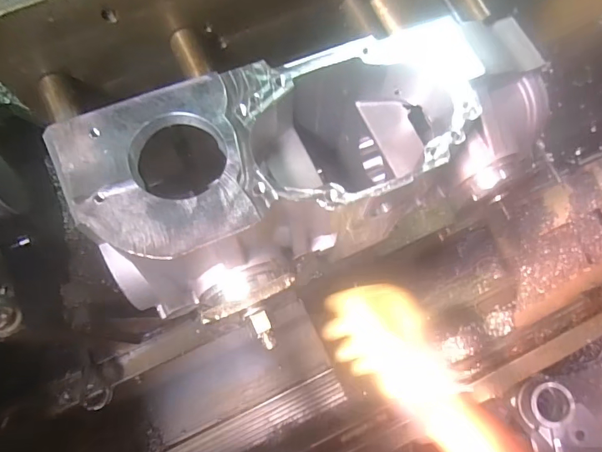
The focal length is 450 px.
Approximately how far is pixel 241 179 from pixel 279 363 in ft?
2.217

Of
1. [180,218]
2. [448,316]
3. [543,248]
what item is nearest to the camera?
[180,218]

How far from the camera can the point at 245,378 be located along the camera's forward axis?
0.957 m

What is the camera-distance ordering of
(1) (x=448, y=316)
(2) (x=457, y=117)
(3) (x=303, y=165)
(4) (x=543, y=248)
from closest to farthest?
1. (2) (x=457, y=117)
2. (3) (x=303, y=165)
3. (1) (x=448, y=316)
4. (4) (x=543, y=248)

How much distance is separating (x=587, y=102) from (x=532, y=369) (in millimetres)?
580

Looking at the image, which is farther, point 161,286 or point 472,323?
point 472,323

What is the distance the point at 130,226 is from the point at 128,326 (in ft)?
1.253

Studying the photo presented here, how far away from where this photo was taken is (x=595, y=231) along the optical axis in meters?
1.447

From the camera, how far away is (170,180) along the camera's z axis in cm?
63.7

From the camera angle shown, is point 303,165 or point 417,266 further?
point 417,266

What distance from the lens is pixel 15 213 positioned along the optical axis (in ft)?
1.669

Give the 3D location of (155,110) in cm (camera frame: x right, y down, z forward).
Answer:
(-11.5, -9.1, 37.8)

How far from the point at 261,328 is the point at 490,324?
0.818m

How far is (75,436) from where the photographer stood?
113.3cm

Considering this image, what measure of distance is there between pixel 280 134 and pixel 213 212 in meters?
0.126

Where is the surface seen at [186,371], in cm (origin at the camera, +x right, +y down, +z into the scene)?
(-24.6, 31.4, 95.7)

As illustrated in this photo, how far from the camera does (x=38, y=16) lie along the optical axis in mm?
365

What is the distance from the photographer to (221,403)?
960 mm

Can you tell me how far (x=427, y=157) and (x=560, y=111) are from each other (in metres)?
0.742

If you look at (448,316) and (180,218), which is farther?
(448,316)

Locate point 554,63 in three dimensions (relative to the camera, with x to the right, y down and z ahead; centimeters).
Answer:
(54.0, -34.5, 94.3)

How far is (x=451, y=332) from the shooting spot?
1.002 meters

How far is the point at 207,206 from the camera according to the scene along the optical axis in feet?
1.150
